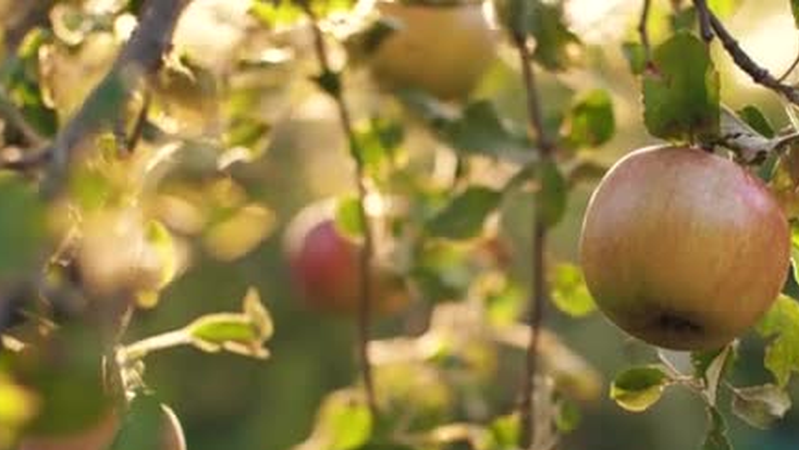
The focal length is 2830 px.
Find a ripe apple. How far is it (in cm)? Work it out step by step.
Position in the image: (683, 247)
Endpoints: (590, 199), (775, 297)
Size in the image = √((775 - 590)² + (297 - 199)²) = 209 px
Physical size ≈ 7.0 cm
Depth = focal length × physical size / size in the image = 2830 × 7.0 / 209 = 94.8 cm
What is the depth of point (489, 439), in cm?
121.8
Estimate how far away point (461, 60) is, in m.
1.372
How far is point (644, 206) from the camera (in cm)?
94.4
